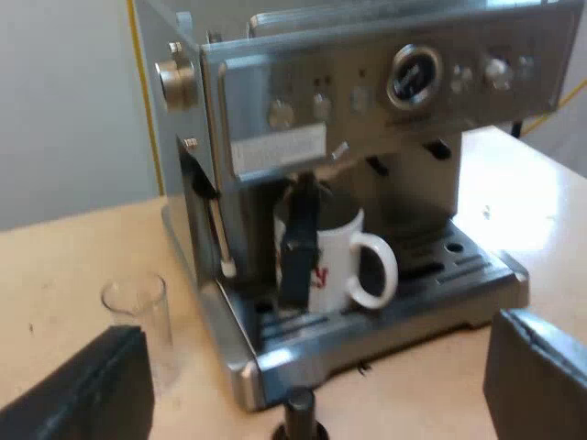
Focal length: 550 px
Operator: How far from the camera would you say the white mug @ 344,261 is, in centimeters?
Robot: approx. 48.8 cm
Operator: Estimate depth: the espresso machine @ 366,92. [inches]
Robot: approx. 15.2 in
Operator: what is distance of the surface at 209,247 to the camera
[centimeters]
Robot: approx. 53.4 cm
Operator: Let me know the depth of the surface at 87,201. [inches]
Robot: approx. 41.6 in
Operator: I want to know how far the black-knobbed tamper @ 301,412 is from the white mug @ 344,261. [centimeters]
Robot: approx. 13.5 cm
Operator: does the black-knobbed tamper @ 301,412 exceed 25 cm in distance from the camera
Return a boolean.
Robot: true
